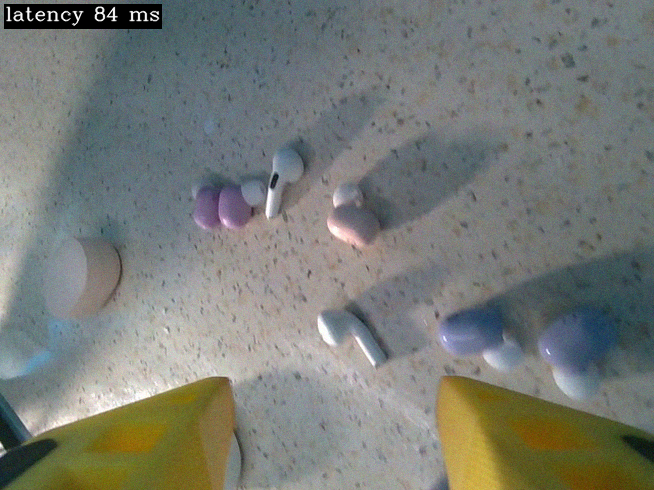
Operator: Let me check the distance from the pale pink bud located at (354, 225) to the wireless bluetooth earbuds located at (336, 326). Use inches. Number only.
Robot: 1.6
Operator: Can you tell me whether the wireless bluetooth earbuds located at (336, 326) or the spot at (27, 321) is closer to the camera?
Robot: wireless bluetooth earbuds located at (336, 326)
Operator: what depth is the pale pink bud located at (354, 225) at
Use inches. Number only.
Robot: 6.1
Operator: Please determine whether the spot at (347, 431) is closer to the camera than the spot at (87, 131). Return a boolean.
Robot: True
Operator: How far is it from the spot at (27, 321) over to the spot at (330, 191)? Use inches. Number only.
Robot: 12.0
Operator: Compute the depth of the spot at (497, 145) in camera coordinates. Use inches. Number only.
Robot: 5.5
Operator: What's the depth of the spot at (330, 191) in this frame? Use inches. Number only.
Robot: 6.9
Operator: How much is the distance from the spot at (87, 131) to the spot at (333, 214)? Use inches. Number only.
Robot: 8.6
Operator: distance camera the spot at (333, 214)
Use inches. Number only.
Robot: 6.3
